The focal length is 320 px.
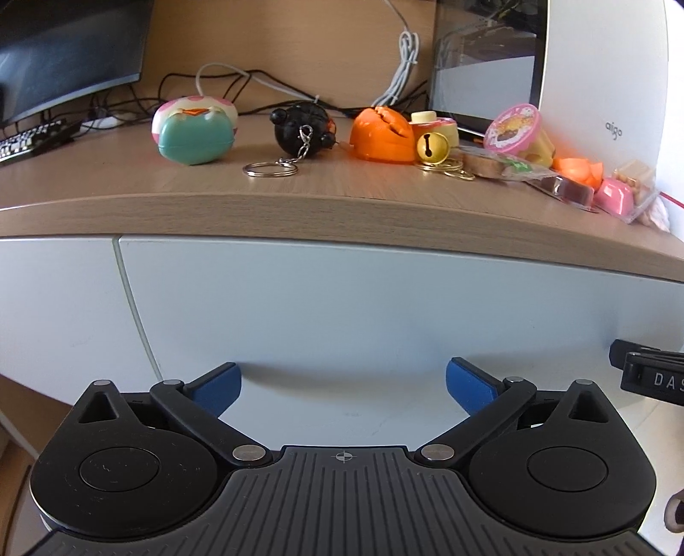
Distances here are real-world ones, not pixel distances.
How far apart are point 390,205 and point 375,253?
0.74 inches

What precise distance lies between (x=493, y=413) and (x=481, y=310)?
0.199 ft

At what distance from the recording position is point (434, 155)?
0.573 ft

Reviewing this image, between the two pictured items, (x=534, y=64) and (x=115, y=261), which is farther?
(x=534, y=64)

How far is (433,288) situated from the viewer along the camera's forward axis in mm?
124

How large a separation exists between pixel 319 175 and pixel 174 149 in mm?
81

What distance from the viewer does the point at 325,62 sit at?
0.537m

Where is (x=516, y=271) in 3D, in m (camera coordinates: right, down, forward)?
(0.074, -0.005, 0.124)

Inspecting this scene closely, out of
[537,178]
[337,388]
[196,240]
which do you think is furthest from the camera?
[537,178]

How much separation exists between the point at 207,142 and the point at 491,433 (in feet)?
0.564

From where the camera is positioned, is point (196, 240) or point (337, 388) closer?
point (196, 240)

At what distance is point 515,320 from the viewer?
129 mm

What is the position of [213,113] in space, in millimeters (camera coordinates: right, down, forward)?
(-68, -87, 136)

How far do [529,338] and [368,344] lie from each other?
0.262ft

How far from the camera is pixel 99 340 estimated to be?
0.421 feet

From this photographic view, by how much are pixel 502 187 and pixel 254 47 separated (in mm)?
615

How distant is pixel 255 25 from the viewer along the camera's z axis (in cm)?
47.4

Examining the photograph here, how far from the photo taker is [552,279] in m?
0.126

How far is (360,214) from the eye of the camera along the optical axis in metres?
0.113

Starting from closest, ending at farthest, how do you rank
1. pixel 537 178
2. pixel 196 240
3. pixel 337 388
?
pixel 196 240 < pixel 337 388 < pixel 537 178

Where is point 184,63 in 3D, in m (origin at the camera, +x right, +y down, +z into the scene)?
(-0.345, -0.471, 0.492)

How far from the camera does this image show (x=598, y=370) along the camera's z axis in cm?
15.6

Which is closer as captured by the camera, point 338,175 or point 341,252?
point 341,252
